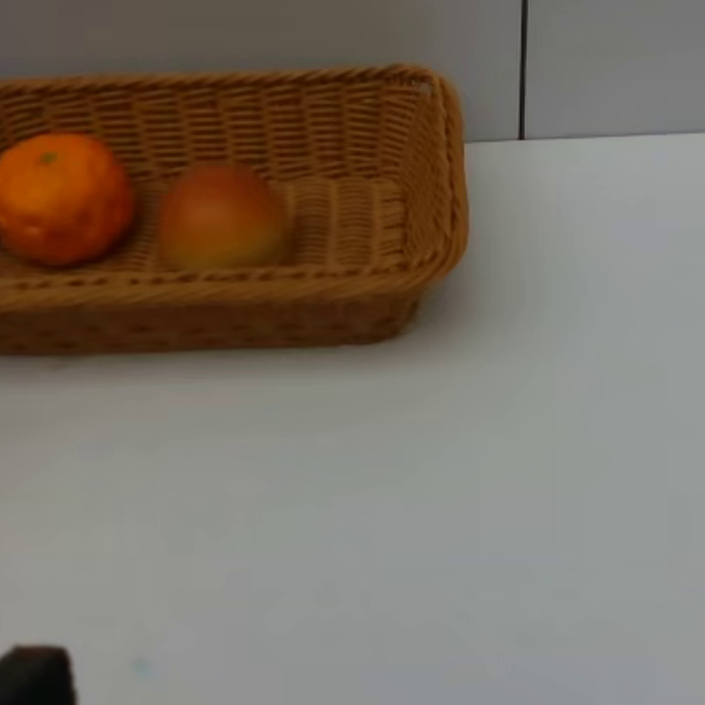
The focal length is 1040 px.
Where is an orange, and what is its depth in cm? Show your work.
Location: (58, 198)
Edge pixels: (36, 138), (82, 261)
Size in the image = sqrt((82 - 36)**2 + (261 - 138)**2) = 131 px
Actual size ~ 6.6 cm
Depth = focal length * actual size / size in the image = 1040 * 6.6 / 131 = 52.4 cm
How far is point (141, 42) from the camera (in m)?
0.585
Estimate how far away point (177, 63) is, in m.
0.596
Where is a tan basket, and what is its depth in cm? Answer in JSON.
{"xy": [359, 146], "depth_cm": 59.3}
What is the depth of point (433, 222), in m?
0.517
